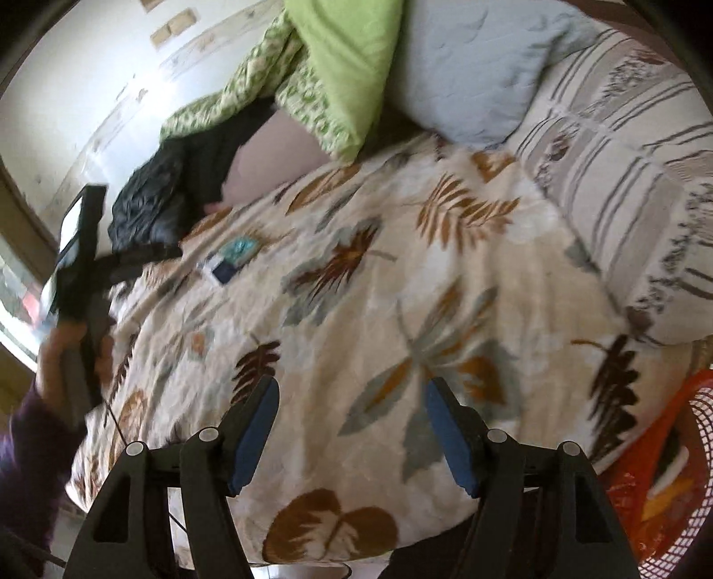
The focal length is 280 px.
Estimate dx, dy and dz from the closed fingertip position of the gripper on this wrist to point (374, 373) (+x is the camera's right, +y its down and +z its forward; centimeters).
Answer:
(1.7, 1.7, 8.8)

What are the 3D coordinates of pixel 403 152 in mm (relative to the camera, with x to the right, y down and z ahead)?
(97, -293, 454)

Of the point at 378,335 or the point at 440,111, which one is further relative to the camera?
the point at 440,111

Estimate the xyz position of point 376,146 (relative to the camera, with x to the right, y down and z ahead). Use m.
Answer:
(0.053, -0.351, 0.522)

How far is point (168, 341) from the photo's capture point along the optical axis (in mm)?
376

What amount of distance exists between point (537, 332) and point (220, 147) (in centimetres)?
77.1

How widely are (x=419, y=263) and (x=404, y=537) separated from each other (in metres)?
0.255

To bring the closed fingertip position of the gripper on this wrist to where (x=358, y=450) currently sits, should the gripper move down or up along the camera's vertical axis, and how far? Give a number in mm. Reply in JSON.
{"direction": "down", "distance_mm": 69}

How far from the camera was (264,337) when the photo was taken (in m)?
0.295

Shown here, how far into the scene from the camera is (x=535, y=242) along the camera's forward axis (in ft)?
0.768

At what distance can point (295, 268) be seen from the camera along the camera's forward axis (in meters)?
0.354

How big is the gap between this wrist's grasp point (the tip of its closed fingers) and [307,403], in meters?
0.108

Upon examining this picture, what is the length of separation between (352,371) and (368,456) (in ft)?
0.240

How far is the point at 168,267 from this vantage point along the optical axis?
1.863 feet

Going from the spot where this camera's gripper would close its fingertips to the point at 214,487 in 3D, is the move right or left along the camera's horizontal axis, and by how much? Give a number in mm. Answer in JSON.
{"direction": "left", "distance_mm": 36}

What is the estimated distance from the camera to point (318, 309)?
289 millimetres

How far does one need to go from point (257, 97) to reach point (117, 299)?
72.1 centimetres

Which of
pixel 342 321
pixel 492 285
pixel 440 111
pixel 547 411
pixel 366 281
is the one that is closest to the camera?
pixel 547 411

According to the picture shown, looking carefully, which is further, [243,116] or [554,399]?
[243,116]

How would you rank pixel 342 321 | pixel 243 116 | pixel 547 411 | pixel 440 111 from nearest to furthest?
pixel 547 411 < pixel 342 321 < pixel 440 111 < pixel 243 116

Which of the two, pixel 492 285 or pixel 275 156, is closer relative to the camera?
pixel 492 285

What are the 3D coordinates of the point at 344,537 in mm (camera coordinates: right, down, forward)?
(-6, 176, 155)

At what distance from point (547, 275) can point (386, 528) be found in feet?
0.829

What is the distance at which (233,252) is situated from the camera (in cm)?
42.3

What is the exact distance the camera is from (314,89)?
1.465 feet

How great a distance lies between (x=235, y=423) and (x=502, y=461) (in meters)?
0.085

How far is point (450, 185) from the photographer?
0.322 m
